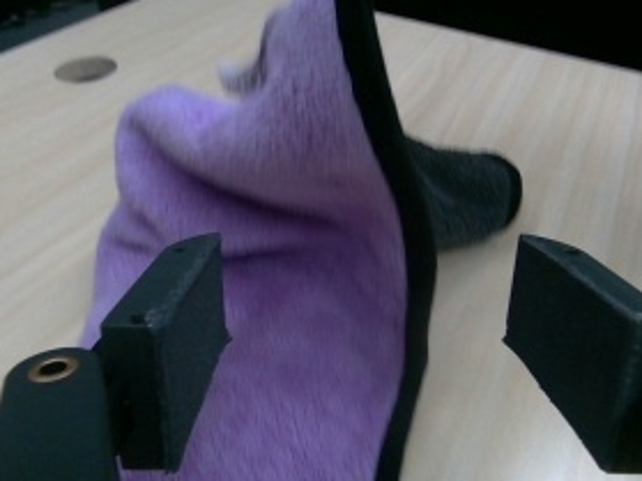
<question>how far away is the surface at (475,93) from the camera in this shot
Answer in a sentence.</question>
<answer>By my estimate, the surface at (475,93) is 15.8 inches from the camera.</answer>
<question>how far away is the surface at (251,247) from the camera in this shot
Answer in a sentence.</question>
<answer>By my estimate, the surface at (251,247) is 7.8 inches from the camera.</answer>
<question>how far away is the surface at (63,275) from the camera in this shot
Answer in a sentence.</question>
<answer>By my estimate, the surface at (63,275) is 10.0 inches from the camera.</answer>
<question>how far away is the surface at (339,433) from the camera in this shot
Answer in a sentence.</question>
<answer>By my estimate, the surface at (339,433) is 7.4 inches from the camera.</answer>
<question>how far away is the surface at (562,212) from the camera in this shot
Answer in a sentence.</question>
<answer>By my estimate, the surface at (562,212) is 11.7 inches from the camera.</answer>
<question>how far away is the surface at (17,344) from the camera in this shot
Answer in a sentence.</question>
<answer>By my estimate, the surface at (17,344) is 8.8 inches from the camera.</answer>
